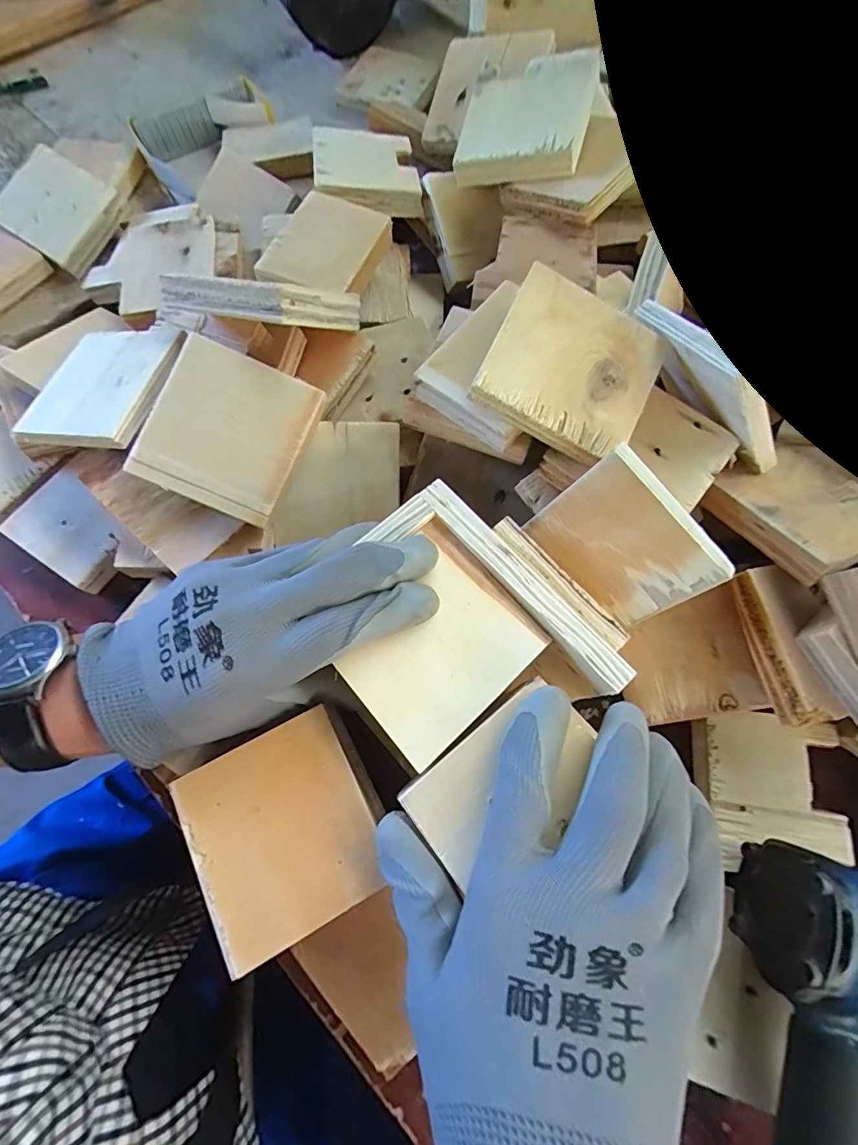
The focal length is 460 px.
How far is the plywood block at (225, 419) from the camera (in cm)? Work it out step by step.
Edge pixels: (261, 362), (192, 501)
True span ≈ 9.1 cm
Apparent span = √((261 − 192)² + (501 − 362)²) = 155 px
Distance from the camera = focal length × true span ÷ apparent span = 460 × 9.1 ÷ 155 = 27.0 cm
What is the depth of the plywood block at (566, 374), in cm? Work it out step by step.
Edge pixels: (499, 327), (644, 410)
True span ≈ 9.2 cm
Apparent span = √((644 − 499)² + (410 − 327)²) = 167 px
Distance from the camera = focal length × true span ÷ apparent span = 460 × 9.2 ÷ 167 = 25.3 cm
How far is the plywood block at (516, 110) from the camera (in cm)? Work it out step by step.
Edge pixels: (464, 117), (590, 117)
True span ≈ 9.4 cm
Apparent span = 590 − 464 = 126 px
Distance from the camera = focal length × true span ÷ apparent span = 460 × 9.4 ÷ 126 = 34.3 cm
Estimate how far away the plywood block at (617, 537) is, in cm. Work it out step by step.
Edge pixels: (572, 482), (681, 604)
True span ≈ 8.9 cm
Apparent span = √((681 − 572)² + (604 − 482)²) = 164 px
Distance from the camera = focal length × true span ÷ apparent span = 460 × 8.9 ÷ 164 = 25.0 cm
